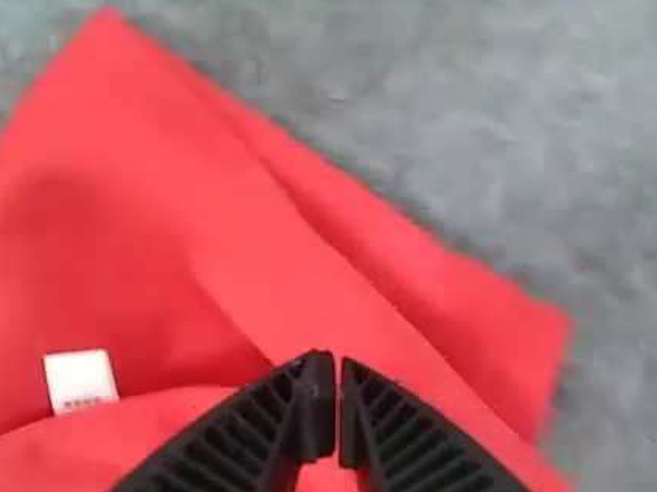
How far from the camera would you say the point at (58, 365) is?
(a) 20.3 cm
(b) 35.3 cm
(c) 106.2 cm
(d) 61.2 cm
a
Quick check: how far is the point at (488, 244) from the point at (258, 176)?
(a) 3.1 cm
(b) 4.8 cm
(c) 11.5 cm
(d) 7.5 cm
d
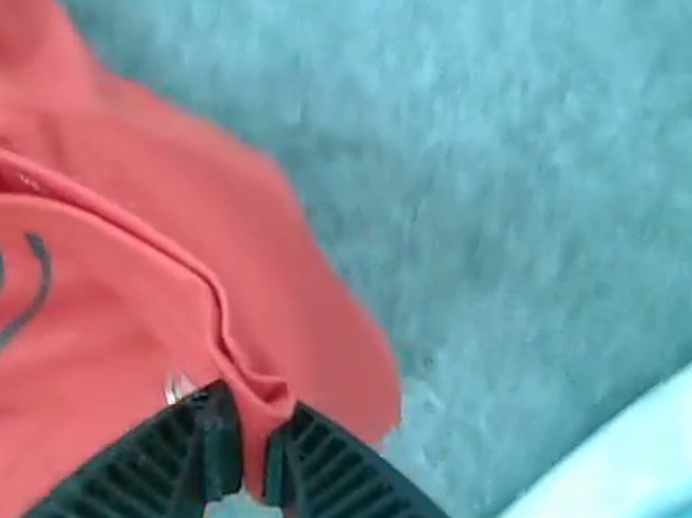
How far from the camera would you say the point at (580, 287) is?
(a) 27.2 cm
(b) 43.4 cm
a
Quick check: how far is the point at (545, 101) from the point at (248, 457)?
(a) 38.1 cm
(b) 17.9 cm
(c) 81.1 cm
(d) 172.5 cm
b
